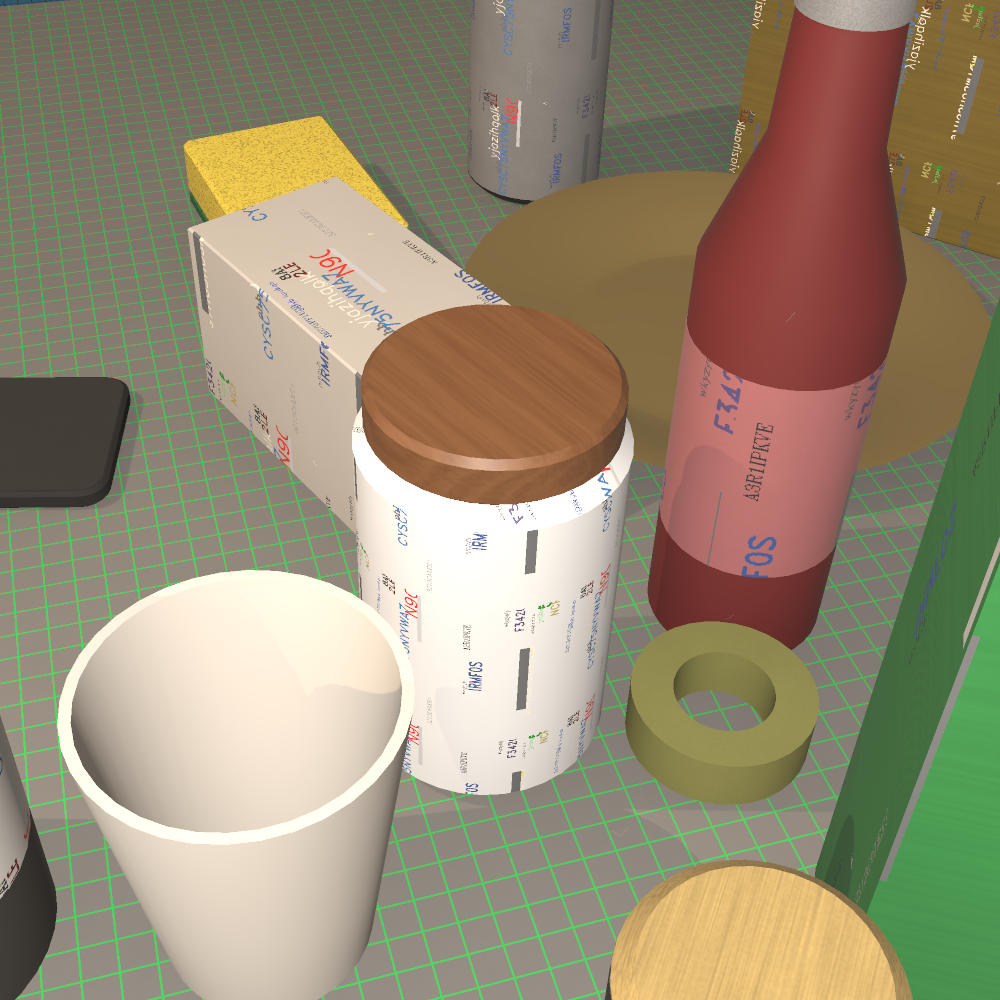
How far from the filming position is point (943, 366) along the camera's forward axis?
58.1 centimetres

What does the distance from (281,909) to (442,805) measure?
10.3 centimetres

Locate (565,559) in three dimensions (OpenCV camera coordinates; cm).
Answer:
(1.7, 1.5, 36.8)

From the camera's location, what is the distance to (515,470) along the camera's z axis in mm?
345

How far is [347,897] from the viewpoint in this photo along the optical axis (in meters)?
0.350

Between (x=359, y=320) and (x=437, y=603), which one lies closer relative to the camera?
(x=437, y=603)

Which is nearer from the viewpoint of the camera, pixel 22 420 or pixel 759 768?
pixel 759 768

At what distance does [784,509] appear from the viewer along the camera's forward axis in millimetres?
432

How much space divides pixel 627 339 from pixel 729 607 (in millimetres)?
178

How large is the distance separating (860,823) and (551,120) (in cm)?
41.2

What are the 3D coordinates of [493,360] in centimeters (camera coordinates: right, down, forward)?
(-0.2, -3.7, 37.4)

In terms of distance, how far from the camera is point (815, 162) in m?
0.369

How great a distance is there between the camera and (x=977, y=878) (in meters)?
0.286

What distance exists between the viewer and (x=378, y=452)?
36.2 cm

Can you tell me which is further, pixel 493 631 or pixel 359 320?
pixel 359 320

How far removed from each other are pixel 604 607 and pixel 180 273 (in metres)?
0.324

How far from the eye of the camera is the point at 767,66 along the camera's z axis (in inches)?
26.50
